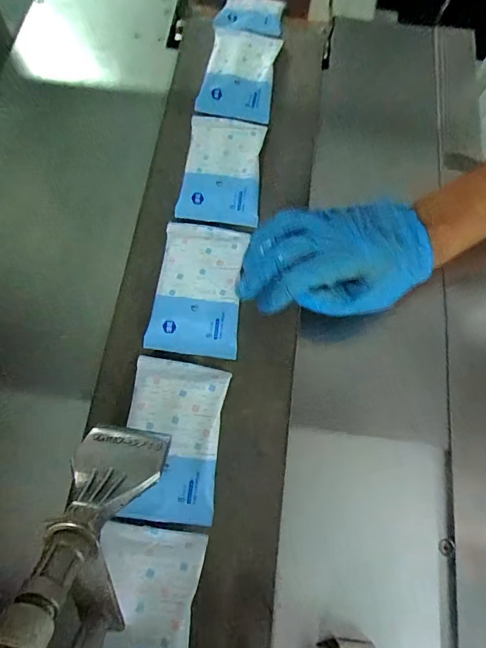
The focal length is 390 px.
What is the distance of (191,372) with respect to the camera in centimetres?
35.8

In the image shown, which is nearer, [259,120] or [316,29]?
[259,120]

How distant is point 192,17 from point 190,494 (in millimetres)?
568

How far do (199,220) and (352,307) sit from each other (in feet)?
0.61

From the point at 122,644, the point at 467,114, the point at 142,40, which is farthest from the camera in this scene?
the point at 467,114

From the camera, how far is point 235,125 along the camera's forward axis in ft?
1.46

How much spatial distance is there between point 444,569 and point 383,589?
0.06 m

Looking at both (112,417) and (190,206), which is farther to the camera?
(190,206)

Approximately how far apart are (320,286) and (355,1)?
24.85 inches

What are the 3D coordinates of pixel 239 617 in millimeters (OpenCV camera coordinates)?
(-3, 229, 307)

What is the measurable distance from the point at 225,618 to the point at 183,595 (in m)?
0.04

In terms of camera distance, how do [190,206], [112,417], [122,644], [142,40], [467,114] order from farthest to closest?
1. [467,114]
2. [142,40]
3. [190,206]
4. [112,417]
5. [122,644]

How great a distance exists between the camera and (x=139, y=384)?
35.0 centimetres

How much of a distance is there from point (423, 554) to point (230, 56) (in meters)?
0.56

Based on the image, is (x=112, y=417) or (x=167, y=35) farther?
(x=167, y=35)

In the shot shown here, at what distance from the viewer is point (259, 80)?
46.4 centimetres

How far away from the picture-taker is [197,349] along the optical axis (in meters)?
0.37

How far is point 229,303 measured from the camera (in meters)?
0.38

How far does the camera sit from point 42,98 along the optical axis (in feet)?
1.48

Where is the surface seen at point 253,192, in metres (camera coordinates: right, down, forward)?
(0.012, -0.140, 0.417)

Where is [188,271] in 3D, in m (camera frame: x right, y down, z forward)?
(-0.053, -0.052, 0.384)

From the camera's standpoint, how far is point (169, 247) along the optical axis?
0.40m

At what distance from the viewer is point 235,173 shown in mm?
420
